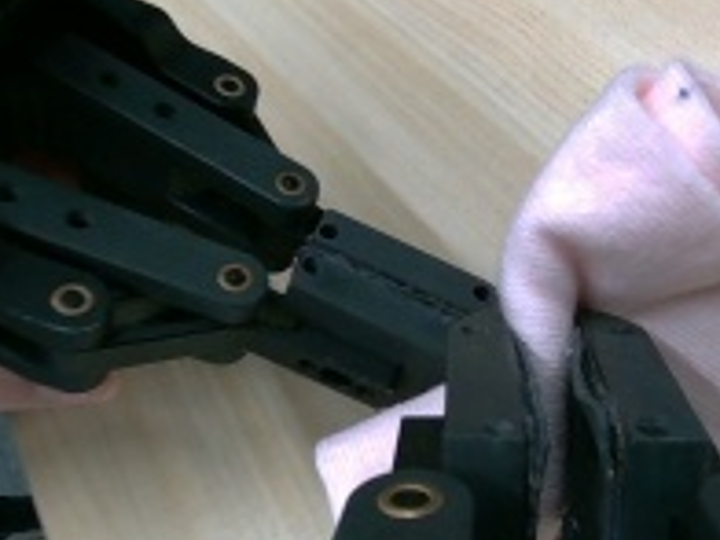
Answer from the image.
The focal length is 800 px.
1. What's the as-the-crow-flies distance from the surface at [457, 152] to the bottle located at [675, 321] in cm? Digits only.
Not in view
2. How much distance separates the camera from the surface at [497, 461] in cm? Digits only.
7.0
